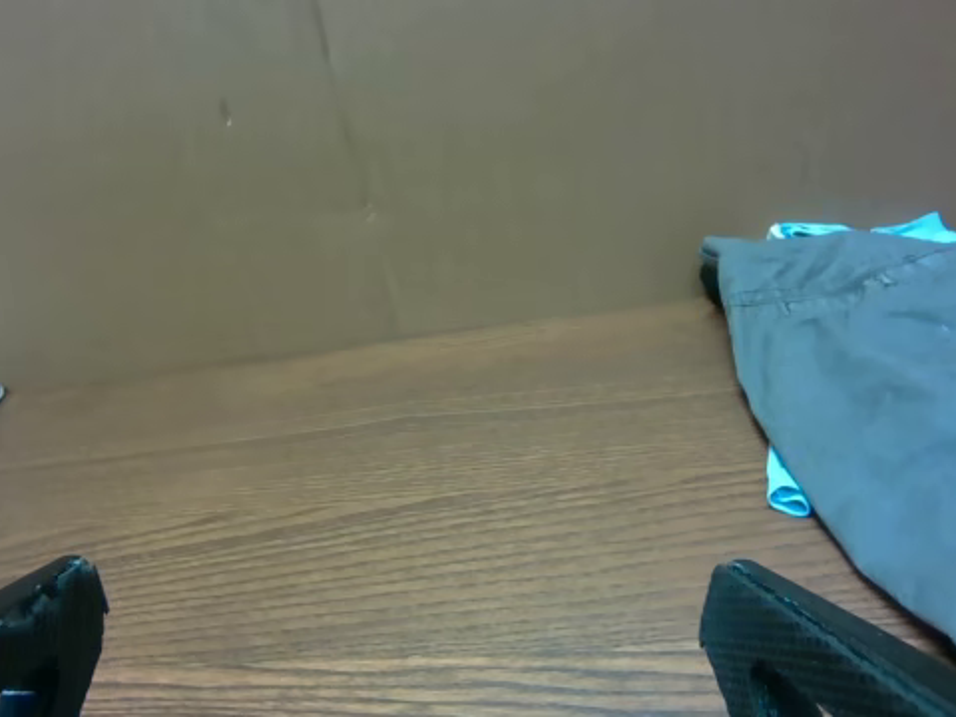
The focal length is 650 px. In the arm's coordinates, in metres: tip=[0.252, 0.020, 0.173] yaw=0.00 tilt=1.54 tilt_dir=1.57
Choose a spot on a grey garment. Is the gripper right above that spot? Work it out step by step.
Grey garment: pixel (889, 325)
Where the gripper would land: below the image
Offset right in the image ≈ 0.280 m
Offset up in the image ≈ 0.298 m
Image right, in the arm's axes = (cos(yaw), sin(yaw)) = (cos(0.00), sin(0.00)) = (1.000, 0.000)
Image up, in the arm's axes = (-sin(yaw), cos(yaw)) = (0.000, 1.000)
Move = offset right * image right + offset up * image up = 0.280 * (1.000, 0.000) + 0.298 * (0.000, 1.000) = (0.280, 0.298) m
New position = tip + move = (0.252, 0.020) + (0.280, 0.298) = (0.532, 0.318) m
Length of the move = sqrt(0.280^2 + 0.298^2) = 0.409 m
Lined up (within 0.02 m)? 0.409 >= 0.02, so no
